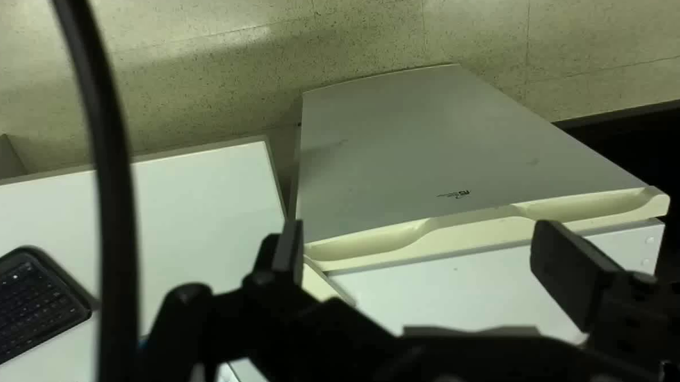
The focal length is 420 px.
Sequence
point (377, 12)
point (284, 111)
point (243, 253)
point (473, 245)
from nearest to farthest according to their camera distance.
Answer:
point (473, 245)
point (243, 253)
point (377, 12)
point (284, 111)

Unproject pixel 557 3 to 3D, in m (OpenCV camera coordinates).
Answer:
(0.671, -0.579, 1.290)

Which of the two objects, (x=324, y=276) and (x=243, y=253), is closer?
(x=324, y=276)

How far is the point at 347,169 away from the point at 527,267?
344mm

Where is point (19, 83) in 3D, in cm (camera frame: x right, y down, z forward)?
(-102.7, -34.4, 134.3)

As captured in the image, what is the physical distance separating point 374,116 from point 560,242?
2.980ft

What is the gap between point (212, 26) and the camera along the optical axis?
4.263 ft

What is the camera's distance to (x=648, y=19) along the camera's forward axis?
1326 millimetres

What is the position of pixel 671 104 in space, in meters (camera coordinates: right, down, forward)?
(1.158, -0.303, 1.461)

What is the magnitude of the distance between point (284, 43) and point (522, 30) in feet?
2.483

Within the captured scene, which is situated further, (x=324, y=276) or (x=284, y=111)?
(x=284, y=111)

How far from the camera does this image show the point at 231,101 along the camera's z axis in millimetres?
1422

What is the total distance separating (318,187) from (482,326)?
0.351m

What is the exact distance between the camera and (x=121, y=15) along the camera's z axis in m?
1.275

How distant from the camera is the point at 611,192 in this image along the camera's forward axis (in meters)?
0.550

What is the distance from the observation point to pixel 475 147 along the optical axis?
75.3cm

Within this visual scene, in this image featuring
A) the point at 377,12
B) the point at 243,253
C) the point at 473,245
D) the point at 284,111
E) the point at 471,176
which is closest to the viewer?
the point at 473,245

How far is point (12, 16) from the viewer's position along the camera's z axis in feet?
4.093

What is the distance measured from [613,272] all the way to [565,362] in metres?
0.050

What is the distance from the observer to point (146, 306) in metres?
0.807

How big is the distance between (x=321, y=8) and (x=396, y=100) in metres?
0.412

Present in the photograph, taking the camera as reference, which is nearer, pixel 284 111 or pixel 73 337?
pixel 73 337

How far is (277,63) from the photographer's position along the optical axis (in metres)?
1.363
